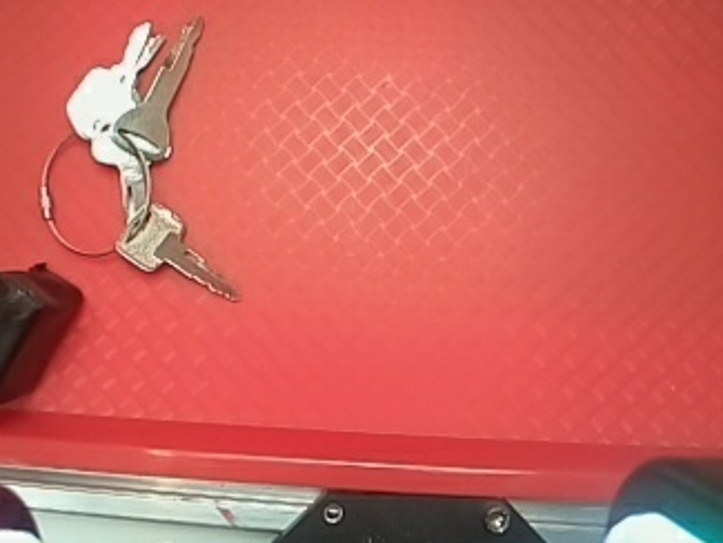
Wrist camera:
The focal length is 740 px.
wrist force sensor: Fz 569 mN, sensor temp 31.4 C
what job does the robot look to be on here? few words Probably picking up keys
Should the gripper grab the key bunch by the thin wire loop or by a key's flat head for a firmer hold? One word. Head
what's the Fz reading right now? 569 mN
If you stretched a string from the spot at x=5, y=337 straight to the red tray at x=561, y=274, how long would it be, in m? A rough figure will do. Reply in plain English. Close to 0.21 metres.
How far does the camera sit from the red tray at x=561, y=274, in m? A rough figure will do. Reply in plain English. The camera is 0.30 metres from the red tray at x=561, y=274.
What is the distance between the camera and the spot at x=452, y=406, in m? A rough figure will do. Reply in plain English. The spot at x=452, y=406 sits about 0.29 metres away.
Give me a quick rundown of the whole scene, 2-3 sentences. A bunch of metal keys on a wire ring lies at the upper left of a red surface with a woven-looking texture. A dark object pokes in at the left edge. Along the bottom there's a raised red rim, a metallic strip and a black plate with two screws, with dark rounded parts in the lower corners.
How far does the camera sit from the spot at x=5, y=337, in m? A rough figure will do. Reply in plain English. About 0.24 metres from the camera.
